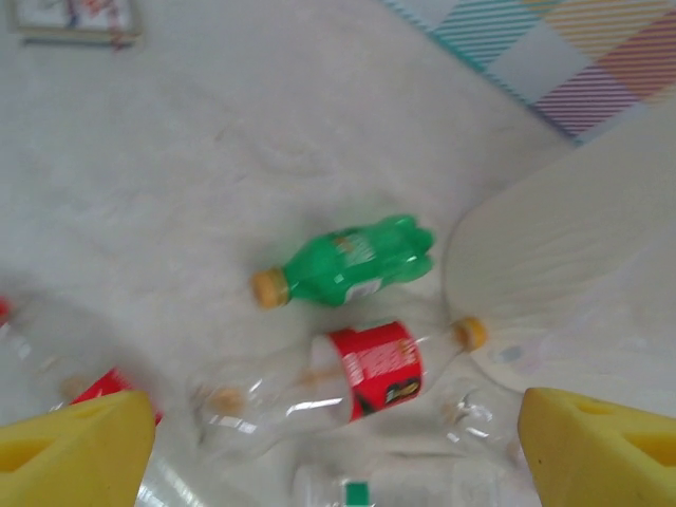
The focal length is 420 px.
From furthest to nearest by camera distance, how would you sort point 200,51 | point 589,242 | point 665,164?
1. point 200,51
2. point 589,242
3. point 665,164

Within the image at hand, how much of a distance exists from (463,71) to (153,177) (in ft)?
1.303

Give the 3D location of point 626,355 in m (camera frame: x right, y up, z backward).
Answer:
(0.183, -0.062, -0.255)

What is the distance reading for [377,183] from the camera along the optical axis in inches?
16.79

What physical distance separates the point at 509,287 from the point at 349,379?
15.5cm

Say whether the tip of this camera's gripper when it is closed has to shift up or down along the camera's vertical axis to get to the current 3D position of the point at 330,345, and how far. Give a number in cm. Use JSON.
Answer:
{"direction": "down", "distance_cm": 3.4}

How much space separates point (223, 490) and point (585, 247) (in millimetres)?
307

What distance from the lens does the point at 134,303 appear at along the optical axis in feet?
1.025

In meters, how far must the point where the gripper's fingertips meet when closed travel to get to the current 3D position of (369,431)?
0.294

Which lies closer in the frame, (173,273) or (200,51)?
(173,273)

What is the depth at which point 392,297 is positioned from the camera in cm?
40.1

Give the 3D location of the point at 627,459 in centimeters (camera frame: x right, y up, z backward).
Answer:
(4.4, -3.0, -6.1)

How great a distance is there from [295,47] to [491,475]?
0.471 meters

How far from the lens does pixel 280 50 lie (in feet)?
1.363

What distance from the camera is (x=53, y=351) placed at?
285mm

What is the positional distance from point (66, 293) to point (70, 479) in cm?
27.5

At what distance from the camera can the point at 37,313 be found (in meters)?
0.287

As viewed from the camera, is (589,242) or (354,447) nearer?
(589,242)

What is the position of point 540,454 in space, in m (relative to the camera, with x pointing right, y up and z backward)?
(0.043, -0.041, -0.085)

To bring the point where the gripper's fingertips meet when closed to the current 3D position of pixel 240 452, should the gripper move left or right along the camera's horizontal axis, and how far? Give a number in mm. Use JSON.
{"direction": "left", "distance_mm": 66}

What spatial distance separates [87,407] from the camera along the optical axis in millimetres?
81

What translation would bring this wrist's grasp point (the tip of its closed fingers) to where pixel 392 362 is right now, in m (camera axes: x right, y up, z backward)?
(0.044, -0.045, -0.215)

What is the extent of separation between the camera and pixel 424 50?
49.9 cm

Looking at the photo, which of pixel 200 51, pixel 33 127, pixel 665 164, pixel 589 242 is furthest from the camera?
pixel 200 51

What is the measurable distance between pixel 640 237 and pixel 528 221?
10.3 centimetres

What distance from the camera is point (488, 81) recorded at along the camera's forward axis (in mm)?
535

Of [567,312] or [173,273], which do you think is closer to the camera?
[567,312]
